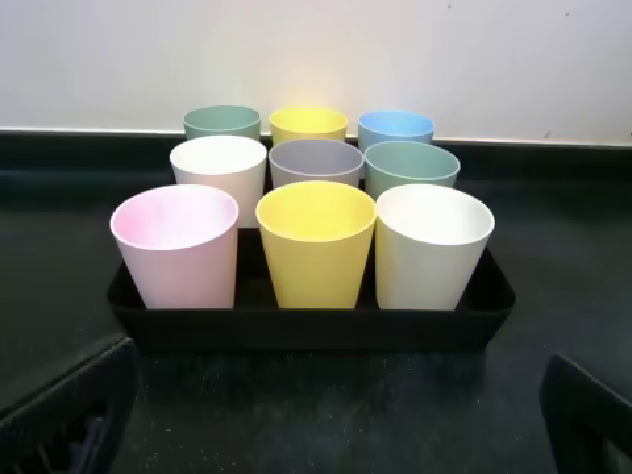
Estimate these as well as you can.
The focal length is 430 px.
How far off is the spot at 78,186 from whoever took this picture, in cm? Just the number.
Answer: 49.3
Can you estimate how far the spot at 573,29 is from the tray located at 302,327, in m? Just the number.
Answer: 0.412
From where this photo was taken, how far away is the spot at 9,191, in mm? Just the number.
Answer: 478
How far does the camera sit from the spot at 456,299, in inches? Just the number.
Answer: 11.2
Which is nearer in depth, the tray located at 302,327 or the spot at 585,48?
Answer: tray located at 302,327
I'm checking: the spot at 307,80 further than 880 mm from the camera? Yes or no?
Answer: No
